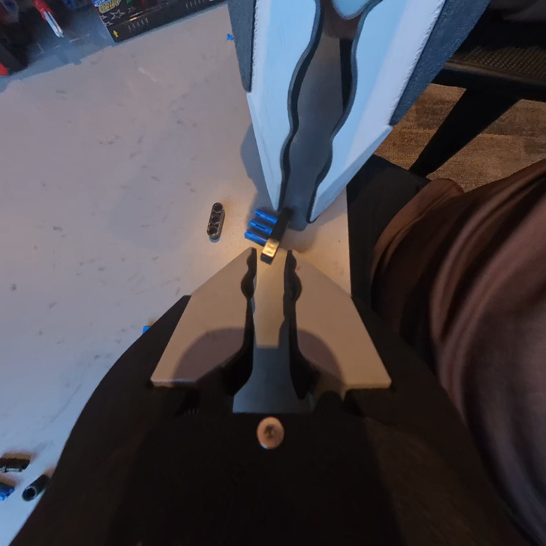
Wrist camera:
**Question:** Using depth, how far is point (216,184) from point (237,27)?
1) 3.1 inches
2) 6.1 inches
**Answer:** 1

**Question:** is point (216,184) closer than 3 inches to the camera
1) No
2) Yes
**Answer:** 1

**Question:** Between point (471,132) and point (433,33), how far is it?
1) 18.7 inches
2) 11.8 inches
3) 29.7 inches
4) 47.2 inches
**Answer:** 2

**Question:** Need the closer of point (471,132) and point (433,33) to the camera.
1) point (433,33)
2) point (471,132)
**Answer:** 1

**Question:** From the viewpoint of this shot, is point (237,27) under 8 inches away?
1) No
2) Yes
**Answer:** 2

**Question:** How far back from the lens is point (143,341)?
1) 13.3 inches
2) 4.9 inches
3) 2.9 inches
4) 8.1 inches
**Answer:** 3

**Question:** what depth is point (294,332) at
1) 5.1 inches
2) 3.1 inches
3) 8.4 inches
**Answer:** 2

